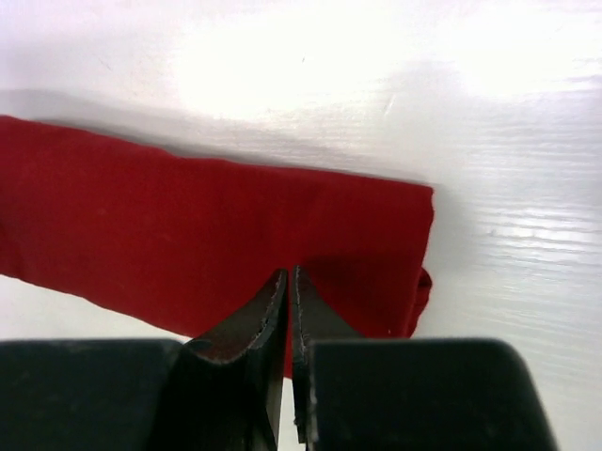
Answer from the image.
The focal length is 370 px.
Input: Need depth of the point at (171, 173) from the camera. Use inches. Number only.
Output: 6.8
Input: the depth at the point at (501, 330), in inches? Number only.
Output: 6.9
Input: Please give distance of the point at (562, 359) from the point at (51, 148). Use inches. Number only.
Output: 10.7
